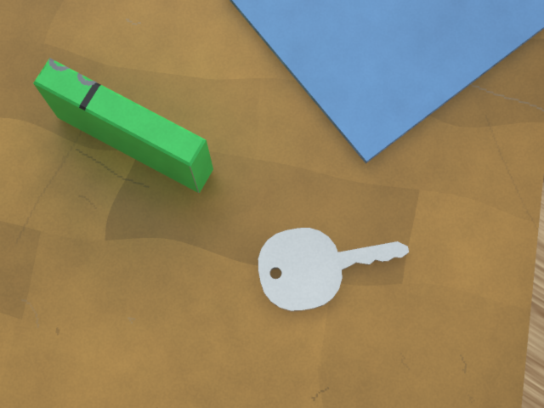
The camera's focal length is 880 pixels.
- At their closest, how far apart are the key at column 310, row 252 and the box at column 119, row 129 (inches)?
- 1.1 in
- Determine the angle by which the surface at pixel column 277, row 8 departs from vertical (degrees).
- 90 deg
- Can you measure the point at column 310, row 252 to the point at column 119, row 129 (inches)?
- 3.0 in
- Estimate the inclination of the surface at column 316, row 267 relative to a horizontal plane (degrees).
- 0 deg
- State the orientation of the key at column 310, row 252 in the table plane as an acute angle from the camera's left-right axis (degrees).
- 10 deg
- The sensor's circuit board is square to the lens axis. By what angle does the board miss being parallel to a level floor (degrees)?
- 14 deg
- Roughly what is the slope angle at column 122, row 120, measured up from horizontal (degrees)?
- 0 deg
